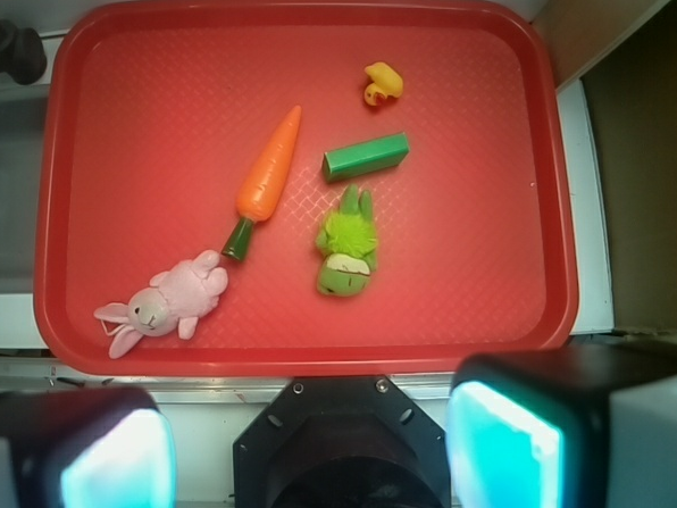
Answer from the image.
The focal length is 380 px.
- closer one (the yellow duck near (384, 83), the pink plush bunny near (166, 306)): the pink plush bunny
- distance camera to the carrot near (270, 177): 282mm
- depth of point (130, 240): 288mm
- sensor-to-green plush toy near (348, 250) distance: 277mm
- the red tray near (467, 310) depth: 307mm
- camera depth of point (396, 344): 297mm
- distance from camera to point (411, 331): 300mm
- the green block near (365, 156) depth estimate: 288mm
